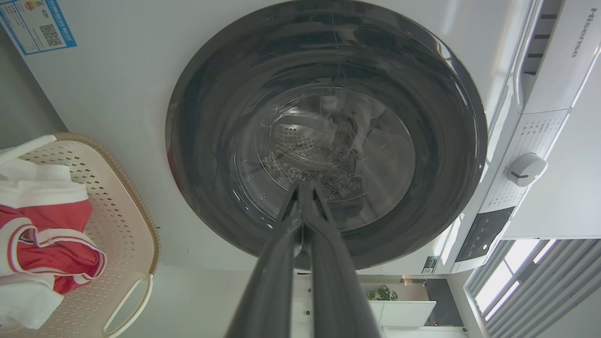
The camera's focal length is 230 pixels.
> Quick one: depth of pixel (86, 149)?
approx. 12.8 inches
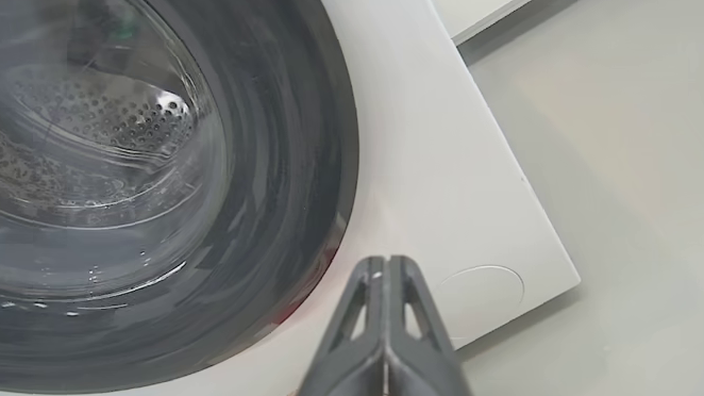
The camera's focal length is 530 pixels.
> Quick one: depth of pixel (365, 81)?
approx. 15.9 inches
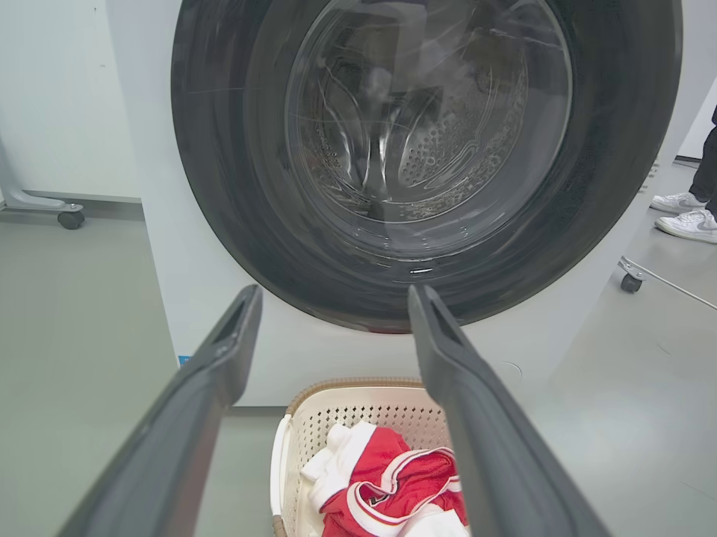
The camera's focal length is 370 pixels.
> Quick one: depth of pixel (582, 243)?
approx. 17.5 inches
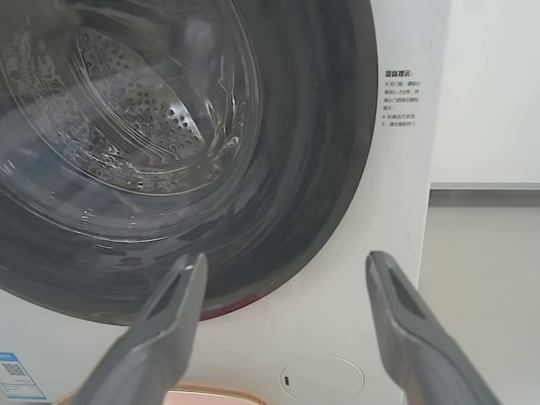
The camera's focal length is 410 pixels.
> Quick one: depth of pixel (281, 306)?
approx. 18.0 inches
